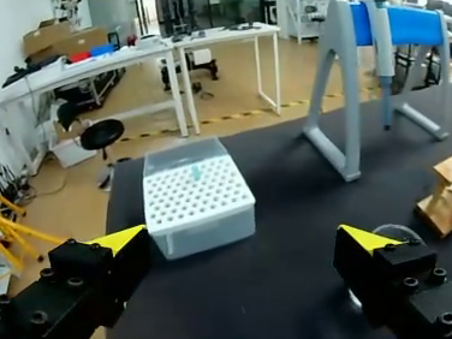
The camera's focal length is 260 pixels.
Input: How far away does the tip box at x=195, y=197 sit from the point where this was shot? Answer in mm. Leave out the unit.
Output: 301
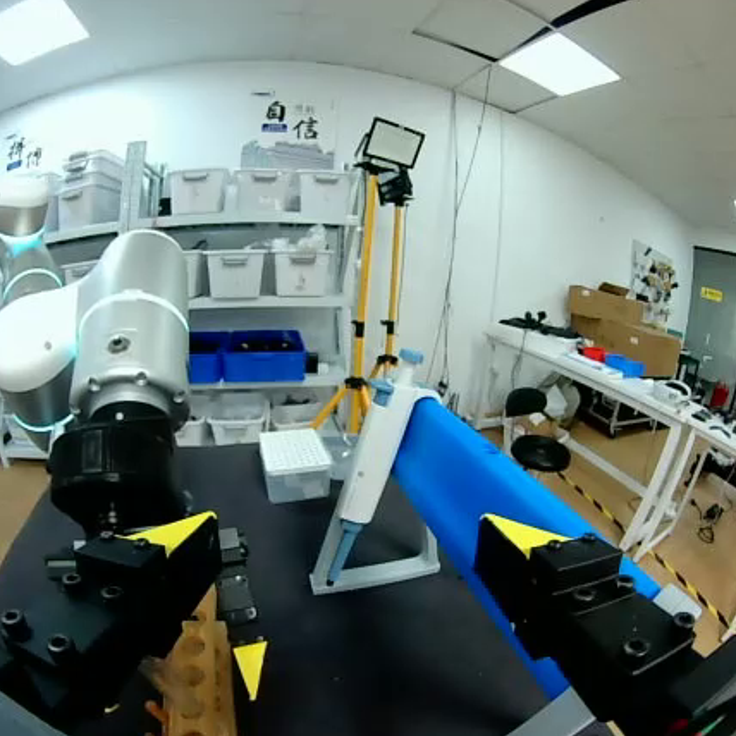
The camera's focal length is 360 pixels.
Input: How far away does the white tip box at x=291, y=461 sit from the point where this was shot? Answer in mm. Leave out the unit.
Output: 557
